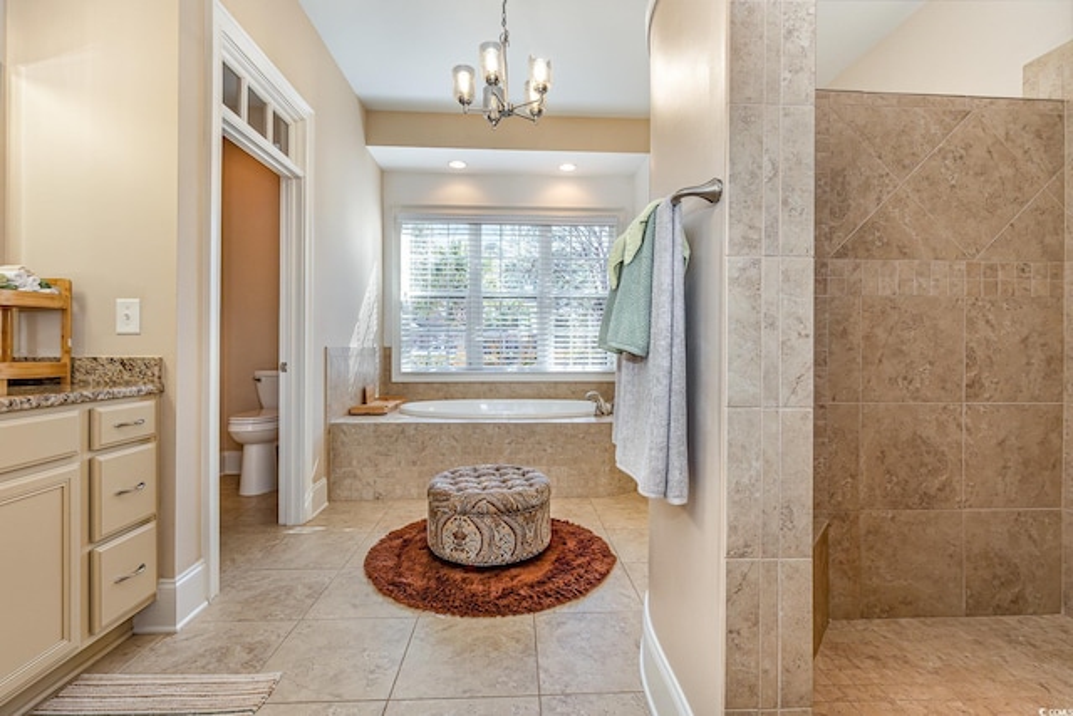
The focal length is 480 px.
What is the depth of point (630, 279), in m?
1.19
